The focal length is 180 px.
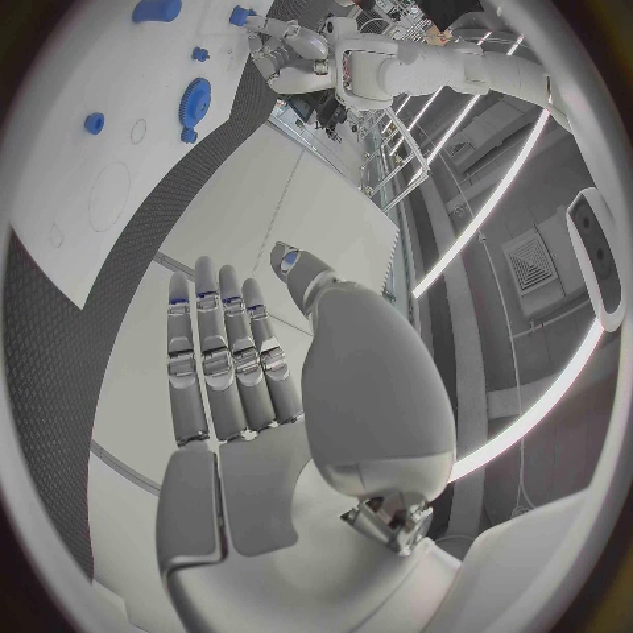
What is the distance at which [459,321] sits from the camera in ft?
4.953

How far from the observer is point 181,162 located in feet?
0.671

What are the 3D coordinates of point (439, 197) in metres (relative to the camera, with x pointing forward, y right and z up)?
(1.776, 1.703, 1.268)

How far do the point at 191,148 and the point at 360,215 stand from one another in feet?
3.495

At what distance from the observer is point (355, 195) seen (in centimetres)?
104.5

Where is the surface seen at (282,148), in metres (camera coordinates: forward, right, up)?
(0.843, -0.157, 0.778)

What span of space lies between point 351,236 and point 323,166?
0.395m

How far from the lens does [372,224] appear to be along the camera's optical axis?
112.6 cm

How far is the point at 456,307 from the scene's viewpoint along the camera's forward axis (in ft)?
5.106

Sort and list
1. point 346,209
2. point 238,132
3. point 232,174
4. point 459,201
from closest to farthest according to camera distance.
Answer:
point 238,132, point 232,174, point 346,209, point 459,201

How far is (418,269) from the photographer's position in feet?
6.349

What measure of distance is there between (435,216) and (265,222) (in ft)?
7.186

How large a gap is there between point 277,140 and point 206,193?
471 millimetres

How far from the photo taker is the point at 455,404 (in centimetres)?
140.6

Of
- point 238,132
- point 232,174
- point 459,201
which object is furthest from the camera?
point 459,201

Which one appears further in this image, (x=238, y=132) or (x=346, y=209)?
(x=346, y=209)

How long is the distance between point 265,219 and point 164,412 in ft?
3.026

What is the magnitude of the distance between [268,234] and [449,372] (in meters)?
2.010

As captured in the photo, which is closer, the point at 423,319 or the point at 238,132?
the point at 238,132

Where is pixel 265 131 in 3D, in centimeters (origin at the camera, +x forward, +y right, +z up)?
(79.0, -25.5, 85.4)

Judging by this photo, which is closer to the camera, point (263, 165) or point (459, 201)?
point (263, 165)

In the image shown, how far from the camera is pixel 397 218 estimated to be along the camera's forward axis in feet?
7.005

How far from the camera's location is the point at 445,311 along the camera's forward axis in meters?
1.691
